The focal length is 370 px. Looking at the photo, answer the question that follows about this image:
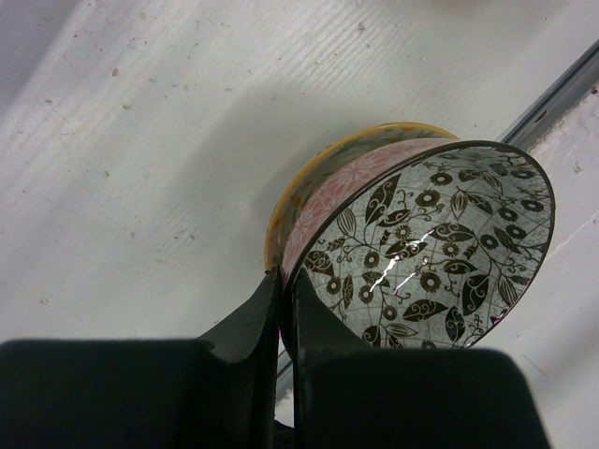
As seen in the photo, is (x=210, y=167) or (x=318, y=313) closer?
(x=318, y=313)

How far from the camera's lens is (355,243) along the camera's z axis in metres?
0.18

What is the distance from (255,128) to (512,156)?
0.12 m

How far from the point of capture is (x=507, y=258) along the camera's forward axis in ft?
0.54

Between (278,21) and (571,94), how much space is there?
0.19 metres

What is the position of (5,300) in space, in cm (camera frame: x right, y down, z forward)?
(-16.4, 4.0, 19.6)

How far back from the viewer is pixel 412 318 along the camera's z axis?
0.18 m

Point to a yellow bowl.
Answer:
(305, 178)

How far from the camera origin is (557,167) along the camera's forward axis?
24.5 centimetres

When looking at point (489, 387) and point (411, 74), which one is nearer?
point (489, 387)

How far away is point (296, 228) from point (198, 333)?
14.4cm

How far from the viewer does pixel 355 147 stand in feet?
0.50

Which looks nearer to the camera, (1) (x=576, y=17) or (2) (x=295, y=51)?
(2) (x=295, y=51)

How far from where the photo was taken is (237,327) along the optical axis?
0.08m

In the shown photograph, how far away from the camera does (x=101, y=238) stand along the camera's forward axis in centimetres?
19.5

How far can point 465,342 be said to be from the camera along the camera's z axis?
171 mm

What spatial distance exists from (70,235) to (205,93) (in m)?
0.10

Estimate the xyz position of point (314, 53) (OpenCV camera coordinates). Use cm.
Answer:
(0.4, -8.7, 18.2)
